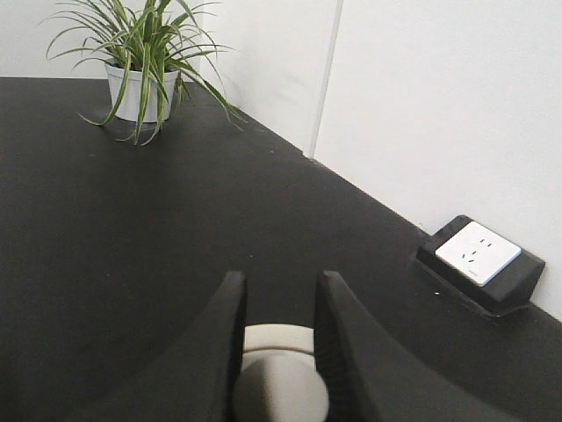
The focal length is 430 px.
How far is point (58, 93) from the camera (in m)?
1.206
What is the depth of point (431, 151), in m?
0.773
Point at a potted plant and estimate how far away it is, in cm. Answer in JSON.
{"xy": [147, 46], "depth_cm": 99.9}
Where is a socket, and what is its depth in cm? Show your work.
Position in the image: (479, 252)
Opposite edges: (455, 235), (502, 269)
Size in pixels = sqrt((502 - 455)^2 + (269 - 235)^2) = 58 px
True size ≈ 8.5 cm
Distance from the camera = focal length * true size / size in pixels = 430 * 8.5 / 58 = 63.0 cm
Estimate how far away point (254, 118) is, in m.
1.292
